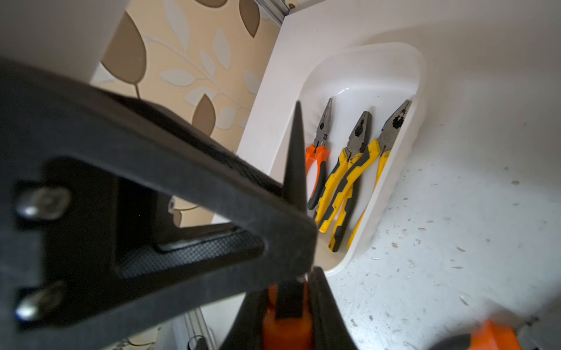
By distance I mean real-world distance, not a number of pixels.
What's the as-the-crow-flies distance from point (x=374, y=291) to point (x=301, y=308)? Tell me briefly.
Approximately 20 centimeters.

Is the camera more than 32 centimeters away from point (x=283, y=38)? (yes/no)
Yes.

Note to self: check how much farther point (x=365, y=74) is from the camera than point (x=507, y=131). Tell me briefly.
10 centimeters.

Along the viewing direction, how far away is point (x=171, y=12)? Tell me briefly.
Depth: 43 centimeters.

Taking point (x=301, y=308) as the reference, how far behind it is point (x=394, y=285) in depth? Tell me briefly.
Just about 14 centimeters.

